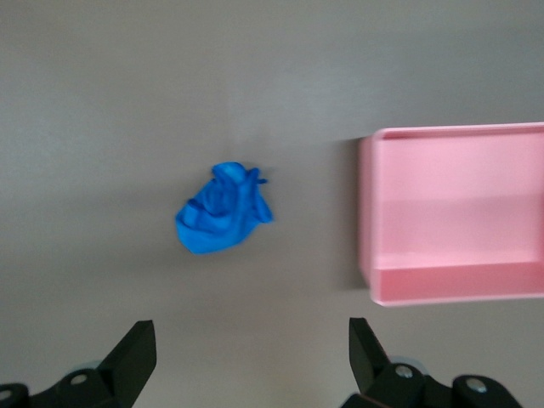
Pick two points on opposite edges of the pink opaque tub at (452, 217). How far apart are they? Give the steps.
True span ≈ 25.3 cm
Edges: (449, 127), (455, 301)
Span in the image = √((455 - 449)² + (301 - 127)²) = 174 px
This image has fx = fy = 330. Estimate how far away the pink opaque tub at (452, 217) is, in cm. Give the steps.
Distance from the camera = focal length · true span / span in the image = 330 · 25.3 / 174 = 48.0 cm
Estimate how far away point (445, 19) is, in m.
0.47
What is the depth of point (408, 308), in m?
0.56
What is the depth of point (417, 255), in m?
0.54
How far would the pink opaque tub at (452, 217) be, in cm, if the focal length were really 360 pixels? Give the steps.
Distance from the camera = focal length · true span / span in the image = 360 · 25.3 / 174 = 52.3 cm
